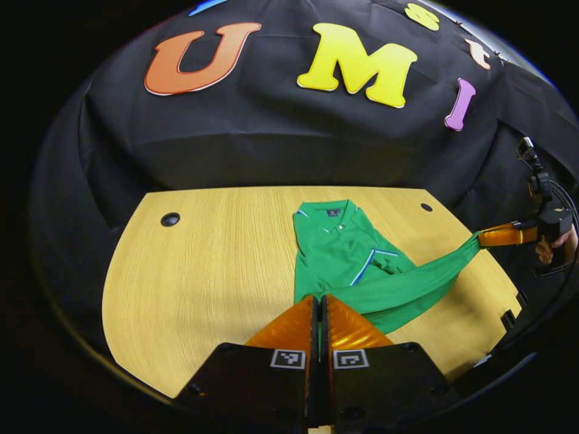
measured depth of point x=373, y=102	44.0 cm.
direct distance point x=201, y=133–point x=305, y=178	36.0 cm.
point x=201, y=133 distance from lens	45.3 cm.
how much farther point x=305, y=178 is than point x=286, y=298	30.3 cm.
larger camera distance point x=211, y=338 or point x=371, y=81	Point x=371, y=81.
